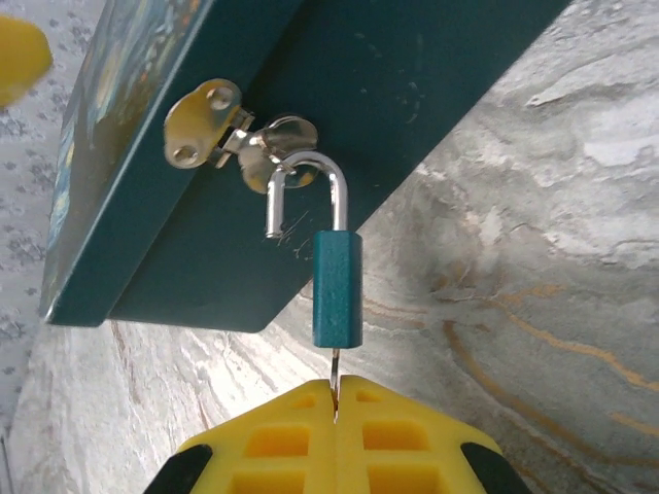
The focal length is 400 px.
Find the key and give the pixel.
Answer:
[335, 368]

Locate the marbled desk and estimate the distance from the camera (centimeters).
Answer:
(535, 257), 9.2 centimeters

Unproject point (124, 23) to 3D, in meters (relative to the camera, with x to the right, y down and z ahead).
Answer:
(-0.067, -0.073, 0.130)

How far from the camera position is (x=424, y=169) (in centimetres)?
12.1

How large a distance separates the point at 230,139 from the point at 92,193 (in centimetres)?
4.4

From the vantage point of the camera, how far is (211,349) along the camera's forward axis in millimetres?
191

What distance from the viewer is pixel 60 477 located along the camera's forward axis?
1.070 feet

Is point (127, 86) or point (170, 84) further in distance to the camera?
point (127, 86)

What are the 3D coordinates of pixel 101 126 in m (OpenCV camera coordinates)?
(-0.069, -0.037, 0.120)

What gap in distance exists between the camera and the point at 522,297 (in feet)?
0.303

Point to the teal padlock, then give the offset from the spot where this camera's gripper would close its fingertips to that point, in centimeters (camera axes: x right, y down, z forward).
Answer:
[339, 290], offset (0.1, -2.6, -0.7)

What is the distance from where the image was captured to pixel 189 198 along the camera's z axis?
0.105 m

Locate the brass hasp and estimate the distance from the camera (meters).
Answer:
(206, 124), 0.086 meters

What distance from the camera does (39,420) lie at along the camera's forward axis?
42.2 cm

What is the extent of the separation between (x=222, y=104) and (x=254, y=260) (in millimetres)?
58

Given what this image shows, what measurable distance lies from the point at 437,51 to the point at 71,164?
0.131 meters

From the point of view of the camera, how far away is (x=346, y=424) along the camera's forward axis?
0.228 ft

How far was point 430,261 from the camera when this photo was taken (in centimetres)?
11.3

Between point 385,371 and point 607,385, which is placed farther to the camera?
point 385,371

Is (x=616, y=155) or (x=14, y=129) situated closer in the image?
(x=616, y=155)

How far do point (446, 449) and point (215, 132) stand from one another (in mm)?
76
